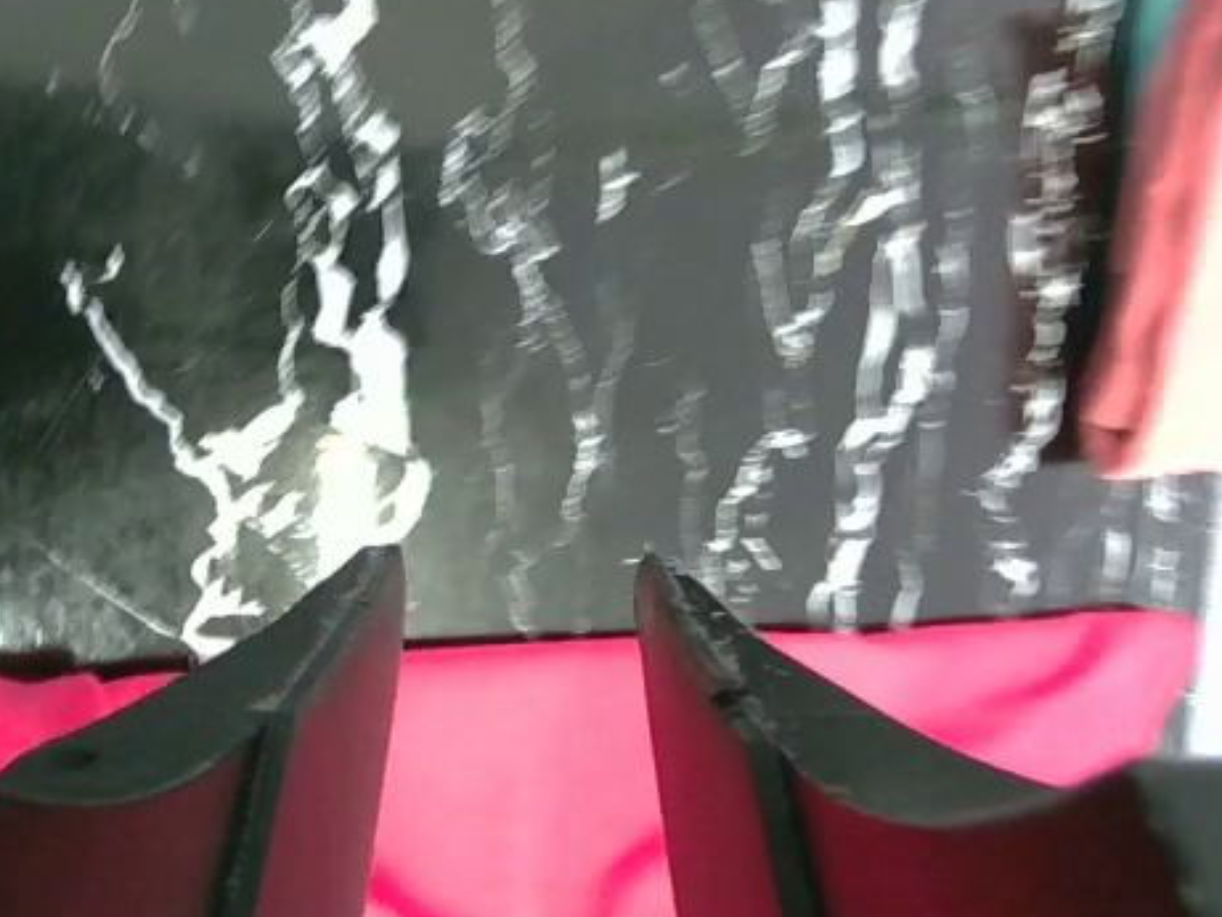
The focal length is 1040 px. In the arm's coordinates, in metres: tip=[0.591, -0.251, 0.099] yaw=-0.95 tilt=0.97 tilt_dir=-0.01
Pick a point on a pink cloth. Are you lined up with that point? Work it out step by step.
Pink cloth: pixel (1220, 351)
Going straight down, the gripper lands at: (259, 491)
Error right in the image ≈ 0.431 m
Error up in the image ≈ 0.023 m
Image right, in the arm's axes = (cos(yaw), sin(yaw)) = (cos(-0.95), sin(-0.95)) = (0.582, -0.813)
Image up, in the arm's axes = (-sin(yaw), cos(yaw)) = (0.813, 0.582)
Move = error right · image right + error up · image up = 0.431 · (0.582, -0.813) + 0.023 · (0.813, 0.582) = (0.270, -0.337) m
Goal = tip + move = (0.591, -0.251) + (0.270, -0.337) = (0.861, -0.588) m
Distance to move = √(0.270² + (-0.337)²) = 0.432 m
Lined up (within 0.02 m)? 0.432 ≥ 0.02, so no
